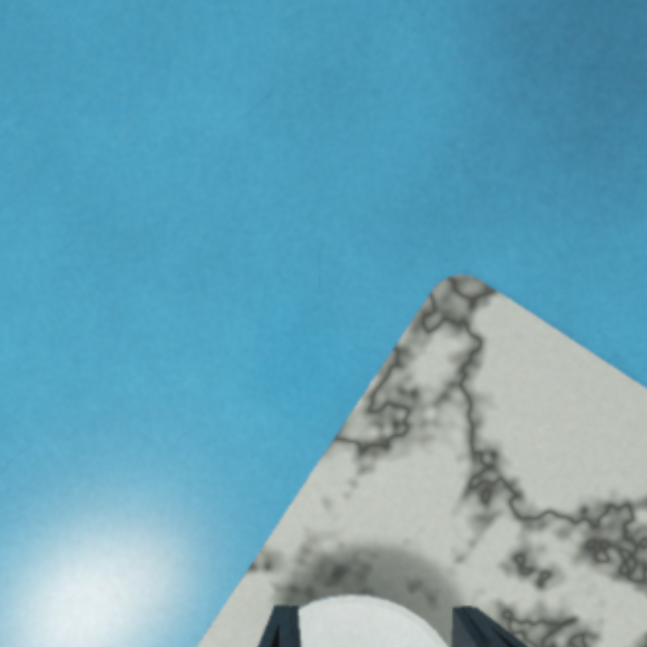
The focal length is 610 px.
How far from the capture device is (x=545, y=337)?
9.79 inches

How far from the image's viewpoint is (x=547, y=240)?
0.814 feet

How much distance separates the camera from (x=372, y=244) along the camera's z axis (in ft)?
0.798

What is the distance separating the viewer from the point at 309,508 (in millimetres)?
244

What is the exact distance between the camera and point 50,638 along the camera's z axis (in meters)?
0.239

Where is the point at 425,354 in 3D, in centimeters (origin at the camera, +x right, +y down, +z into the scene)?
(4.0, 1.3, 24.5)

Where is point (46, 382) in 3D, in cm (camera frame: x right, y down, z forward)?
(-11.1, 2.4, 23.5)

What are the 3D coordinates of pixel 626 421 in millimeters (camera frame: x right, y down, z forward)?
(120, 40, 253)

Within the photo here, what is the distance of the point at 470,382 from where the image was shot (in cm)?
24.7

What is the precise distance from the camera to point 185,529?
24.2 cm

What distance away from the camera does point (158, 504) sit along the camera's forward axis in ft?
0.790

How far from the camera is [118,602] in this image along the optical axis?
241mm
